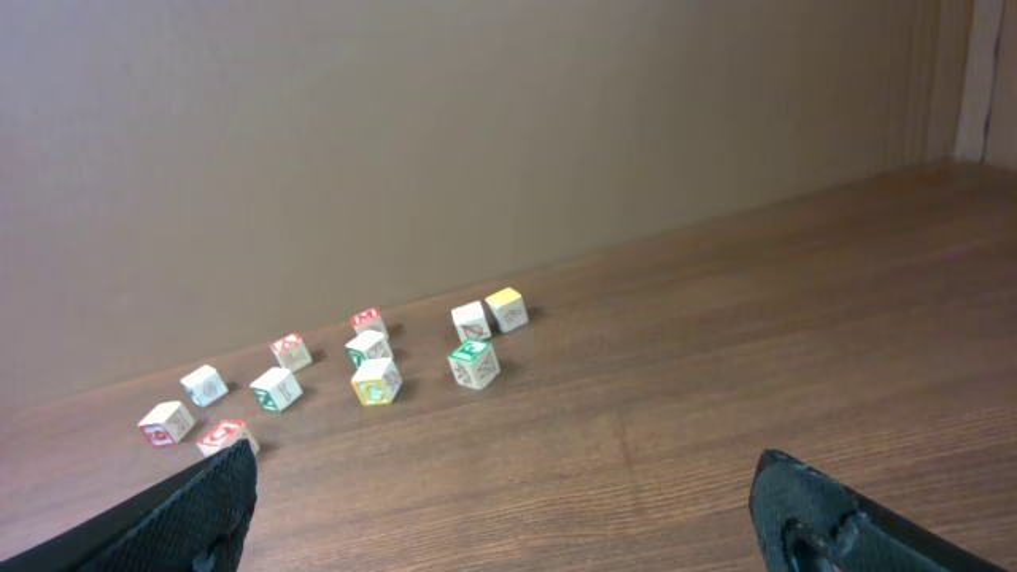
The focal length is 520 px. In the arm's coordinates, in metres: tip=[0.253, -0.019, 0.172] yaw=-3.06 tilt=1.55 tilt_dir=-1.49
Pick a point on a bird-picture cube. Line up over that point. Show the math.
Bird-picture cube: at (471, 359)
Spot straight below the gripper: below the image
Gap right in the image ≈ -0.071 m
Gap up in the image ≈ 0.294 m
Image right, in the arm's axes = (cos(yaw), sin(yaw)) = (cos(-3.06), sin(-3.06)) = (-0.997, -0.082)
Image up, in the arm's axes = (-sin(yaw), cos(yaw)) = (0.082, -0.997)
Move = gap right × image right + gap up × image up = -0.071 × (-0.997, -0.082) + 0.294 × (0.082, -0.997) = (0.095, -0.287) m
Goal = tip + move = (0.253, -0.019) + (0.095, -0.287) = (0.348, -0.306) m
Length of the move = √(0.095² + (-0.287)²) = 0.302 m
Lined up already (within 0.02 m)? 0.302 ≥ 0.02, so no
